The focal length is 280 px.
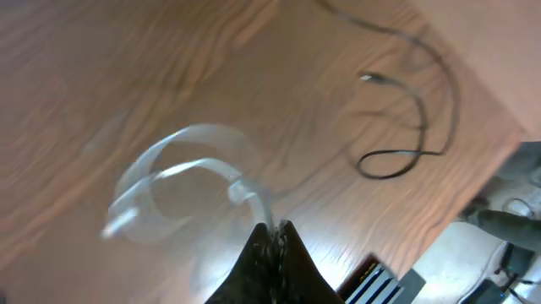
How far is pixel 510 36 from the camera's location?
38.6 centimetres

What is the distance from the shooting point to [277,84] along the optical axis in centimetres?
42.9

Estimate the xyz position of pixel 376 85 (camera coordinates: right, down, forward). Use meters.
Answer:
(0.178, -0.107, 0.448)

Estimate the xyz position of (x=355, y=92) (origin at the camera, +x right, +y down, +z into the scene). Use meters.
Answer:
(0.142, -0.094, 0.444)

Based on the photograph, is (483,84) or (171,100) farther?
(483,84)

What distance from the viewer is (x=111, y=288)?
1.291ft

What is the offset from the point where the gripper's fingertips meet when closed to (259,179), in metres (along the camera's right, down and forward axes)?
(-0.012, 0.009, 0.327)

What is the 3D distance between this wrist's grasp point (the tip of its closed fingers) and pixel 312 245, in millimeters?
361

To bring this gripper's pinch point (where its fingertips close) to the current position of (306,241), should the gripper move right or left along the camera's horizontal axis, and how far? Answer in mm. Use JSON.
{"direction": "right", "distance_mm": 60}

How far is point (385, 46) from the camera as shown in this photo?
0.452 metres

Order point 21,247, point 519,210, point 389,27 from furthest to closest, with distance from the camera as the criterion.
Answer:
point 519,210 → point 389,27 → point 21,247

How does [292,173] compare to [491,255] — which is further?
[491,255]

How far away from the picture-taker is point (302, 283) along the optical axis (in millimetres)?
61

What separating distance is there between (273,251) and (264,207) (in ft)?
1.158

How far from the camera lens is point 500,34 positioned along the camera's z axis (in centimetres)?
39.4

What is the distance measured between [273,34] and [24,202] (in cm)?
43.6

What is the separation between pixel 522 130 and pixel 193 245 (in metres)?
0.592

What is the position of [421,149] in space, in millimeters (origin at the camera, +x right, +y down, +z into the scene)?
(256, -1, 456)

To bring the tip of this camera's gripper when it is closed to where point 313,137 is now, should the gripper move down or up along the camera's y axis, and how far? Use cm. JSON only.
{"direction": "up", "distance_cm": 5.6}

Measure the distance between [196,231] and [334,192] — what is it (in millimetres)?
221

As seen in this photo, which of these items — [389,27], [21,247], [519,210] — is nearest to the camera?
[21,247]

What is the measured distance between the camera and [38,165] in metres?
0.385

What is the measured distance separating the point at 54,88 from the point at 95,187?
15.3 cm

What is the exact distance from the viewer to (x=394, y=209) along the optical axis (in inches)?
17.63

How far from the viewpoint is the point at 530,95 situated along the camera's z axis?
0.429 meters

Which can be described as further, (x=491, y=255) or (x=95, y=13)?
(x=491, y=255)

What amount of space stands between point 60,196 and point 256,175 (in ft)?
0.926
